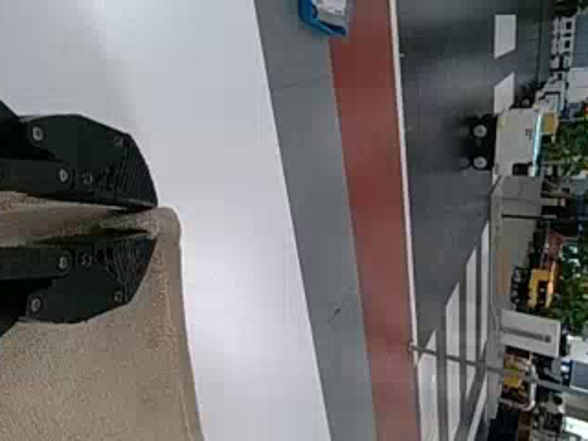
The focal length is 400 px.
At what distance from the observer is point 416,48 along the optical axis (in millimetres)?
2999

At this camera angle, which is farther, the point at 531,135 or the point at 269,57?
the point at 531,135

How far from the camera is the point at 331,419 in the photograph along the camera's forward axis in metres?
2.30

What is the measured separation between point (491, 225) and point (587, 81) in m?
9.44

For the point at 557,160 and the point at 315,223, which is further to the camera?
the point at 557,160

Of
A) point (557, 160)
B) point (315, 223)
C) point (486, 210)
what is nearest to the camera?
point (315, 223)

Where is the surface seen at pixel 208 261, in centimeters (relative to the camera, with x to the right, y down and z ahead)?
(-7.5, 3.6, 34.9)

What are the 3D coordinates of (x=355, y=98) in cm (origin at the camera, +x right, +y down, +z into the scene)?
(34.6, -68.9, 223.9)

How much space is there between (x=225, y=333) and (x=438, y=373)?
14.827 feet

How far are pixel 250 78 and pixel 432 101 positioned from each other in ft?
11.19

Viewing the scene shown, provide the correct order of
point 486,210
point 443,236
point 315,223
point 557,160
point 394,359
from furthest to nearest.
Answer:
point 557,160
point 486,210
point 443,236
point 394,359
point 315,223

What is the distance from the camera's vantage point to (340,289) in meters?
2.26

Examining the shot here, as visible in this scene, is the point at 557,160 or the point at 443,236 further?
the point at 557,160

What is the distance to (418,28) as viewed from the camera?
2990 mm

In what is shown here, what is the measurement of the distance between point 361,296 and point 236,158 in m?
2.26

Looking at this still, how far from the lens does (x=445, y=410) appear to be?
186.61 inches

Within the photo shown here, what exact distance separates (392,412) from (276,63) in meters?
2.83

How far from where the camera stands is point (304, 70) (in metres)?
1.80

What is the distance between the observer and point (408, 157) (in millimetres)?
3039

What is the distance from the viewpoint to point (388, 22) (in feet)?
8.33

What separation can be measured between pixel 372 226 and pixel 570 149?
22.729 ft

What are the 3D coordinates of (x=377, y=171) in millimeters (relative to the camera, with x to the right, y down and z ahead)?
(539, -315, 2578)

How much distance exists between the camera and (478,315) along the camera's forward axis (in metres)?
5.95
